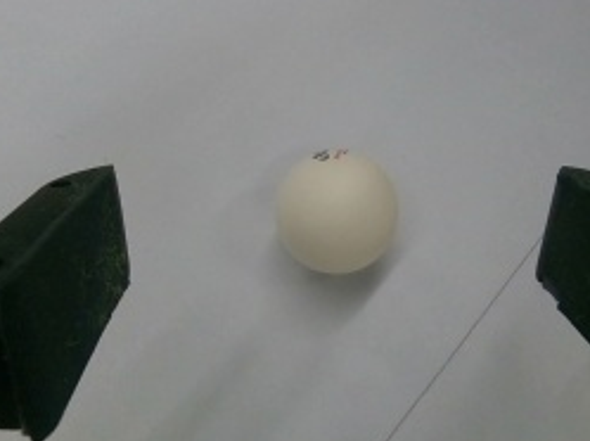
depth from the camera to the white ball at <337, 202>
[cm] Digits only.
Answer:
15
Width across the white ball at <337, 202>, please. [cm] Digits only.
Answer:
4
